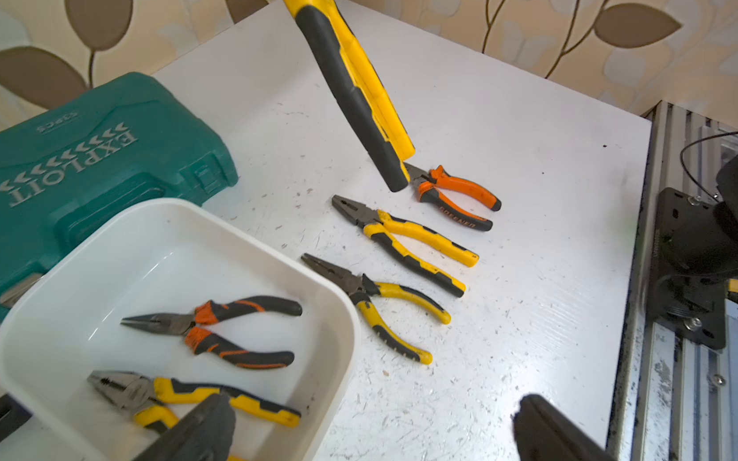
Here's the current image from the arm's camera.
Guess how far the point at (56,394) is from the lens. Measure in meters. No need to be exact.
0.25 meters
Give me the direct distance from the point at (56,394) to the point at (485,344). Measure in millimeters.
377 millimeters
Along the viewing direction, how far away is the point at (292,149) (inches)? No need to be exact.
16 inches
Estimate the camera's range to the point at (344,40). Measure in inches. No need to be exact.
7 inches
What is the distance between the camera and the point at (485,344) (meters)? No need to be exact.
0.29 meters
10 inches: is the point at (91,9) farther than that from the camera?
yes
